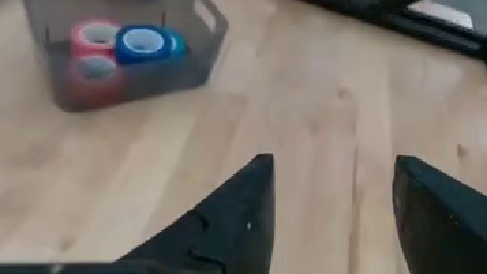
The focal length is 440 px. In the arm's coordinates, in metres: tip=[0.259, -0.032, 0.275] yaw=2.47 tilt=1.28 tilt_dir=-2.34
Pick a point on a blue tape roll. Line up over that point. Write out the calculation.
Blue tape roll: pixel (142, 45)
Where the gripper would land: below the picture
Error right in the picture ≈ -0.113 m
Error up in the picture ≈ 0.342 m
Picture right, in the arm's axes = (cos(yaw), sin(yaw)) = (cos(2.47), sin(2.47)) = (-0.783, 0.622)
Picture up, in the arm's axes = (-sin(yaw), cos(yaw)) = (-0.622, -0.783)
Move = error right · picture right + error up · picture up = -0.113 · (-0.783, 0.622) + 0.342 · (-0.622, -0.783) = (-0.124, -0.338) m
New position = tip + move = (0.259, -0.032) + (-0.124, -0.338) = (0.135, -0.370) m
Length of the move = √((-0.124)² + (-0.338)²) = 0.360 m
Lined up before the move (within 0.02 m)? 0.360 ≥ 0.02, so no
